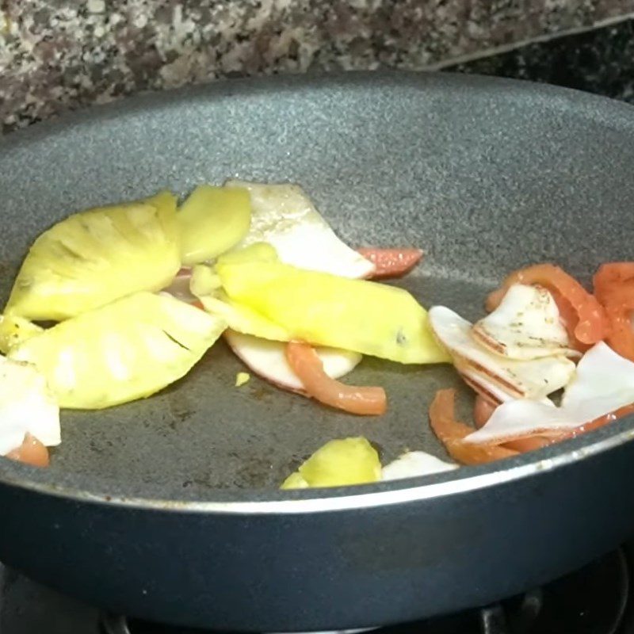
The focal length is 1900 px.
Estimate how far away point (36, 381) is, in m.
0.629
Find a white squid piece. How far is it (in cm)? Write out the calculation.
Location: (497, 366)
Endpoints: (430, 325), (555, 390)
Size in the image = √((555 - 430)² + (390 - 325)²) = 141 px
True size ≈ 4.7 cm
Depth = focal length · true size / size in the image = 1900 · 4.7 / 141 = 63.3 cm
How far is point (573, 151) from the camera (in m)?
0.676
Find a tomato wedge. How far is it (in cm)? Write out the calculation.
Location: (566, 299)
Endpoints: (512, 273), (607, 329)
Size in the image = √((607 - 512)² + (329 - 273)²) = 110 px
True size ≈ 3.8 cm
Depth = focal length · true size / size in the image = 1900 · 3.8 / 110 = 65.6 cm
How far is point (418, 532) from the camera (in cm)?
49.4
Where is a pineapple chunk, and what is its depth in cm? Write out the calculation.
Location: (334, 310)
Endpoints: (219, 274), (445, 353)
Size in the image = √((445 - 219)² + (353 - 274)²) = 239 px
True size ≈ 8.3 cm
Depth = focal length · true size / size in the image = 1900 · 8.3 / 239 = 66.0 cm
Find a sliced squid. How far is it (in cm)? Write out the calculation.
Location: (299, 231)
Endpoints: (228, 181), (369, 276)
Size in the image = √((369 - 228)² + (276 - 181)²) = 170 px
True size ≈ 6.2 cm
Depth = focal length · true size / size in the image = 1900 · 6.2 / 170 = 69.3 cm
